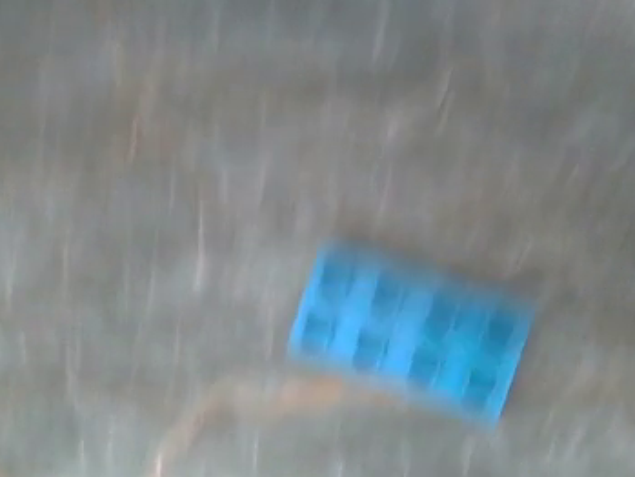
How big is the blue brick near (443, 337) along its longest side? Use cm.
6.3 cm
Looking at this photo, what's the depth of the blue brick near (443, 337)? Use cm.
19.9 cm
